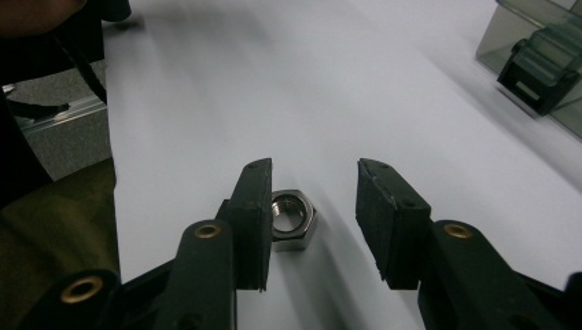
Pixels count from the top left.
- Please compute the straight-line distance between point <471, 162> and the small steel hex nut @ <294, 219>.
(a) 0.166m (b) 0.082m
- (b)
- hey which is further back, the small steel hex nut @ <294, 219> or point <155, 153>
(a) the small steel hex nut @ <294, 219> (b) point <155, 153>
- (b)
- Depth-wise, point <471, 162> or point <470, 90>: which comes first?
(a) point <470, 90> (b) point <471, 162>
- (b)
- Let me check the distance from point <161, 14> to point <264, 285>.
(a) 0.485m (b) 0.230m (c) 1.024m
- (b)
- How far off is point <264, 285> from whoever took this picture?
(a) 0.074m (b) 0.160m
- (a)
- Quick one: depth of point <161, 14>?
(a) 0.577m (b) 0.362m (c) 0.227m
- (c)
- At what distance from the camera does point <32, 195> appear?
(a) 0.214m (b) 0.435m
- (a)
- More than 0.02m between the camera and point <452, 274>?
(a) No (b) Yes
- (b)
